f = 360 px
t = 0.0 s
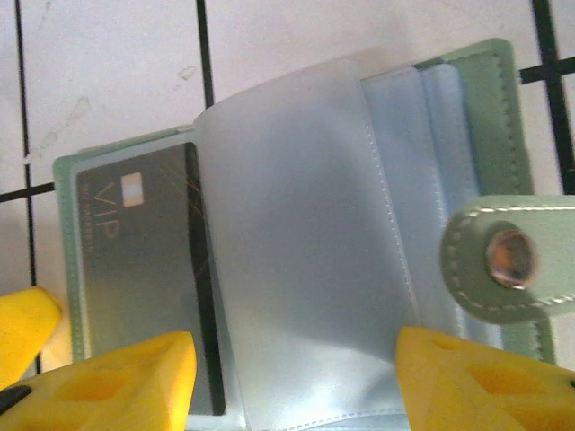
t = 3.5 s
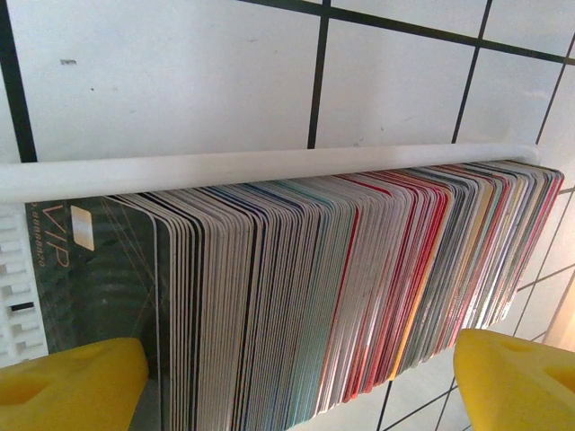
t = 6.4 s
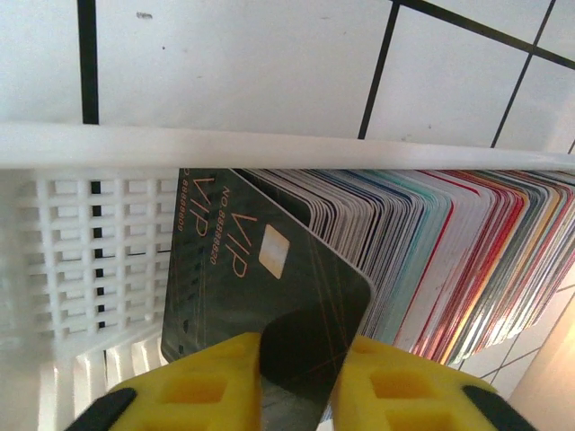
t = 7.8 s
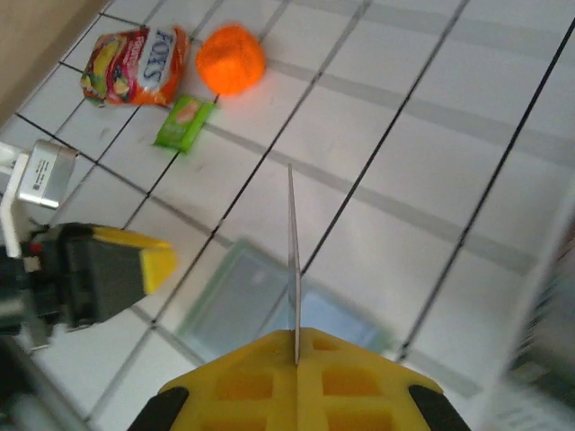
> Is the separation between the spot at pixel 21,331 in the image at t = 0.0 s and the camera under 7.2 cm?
no
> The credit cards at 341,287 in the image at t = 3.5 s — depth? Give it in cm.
10.8 cm, roughly.
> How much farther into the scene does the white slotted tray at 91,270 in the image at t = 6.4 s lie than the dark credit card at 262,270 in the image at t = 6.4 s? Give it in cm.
I'd say 3.1 cm.
